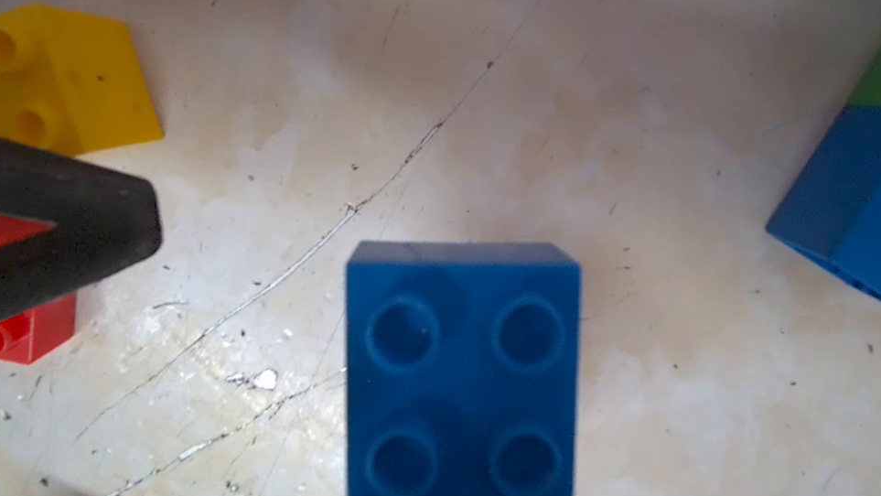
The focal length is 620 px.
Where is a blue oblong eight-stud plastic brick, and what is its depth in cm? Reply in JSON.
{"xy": [460, 313], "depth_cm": 8.0}
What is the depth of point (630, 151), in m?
0.173
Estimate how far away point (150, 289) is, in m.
0.182
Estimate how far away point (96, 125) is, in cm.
14.4
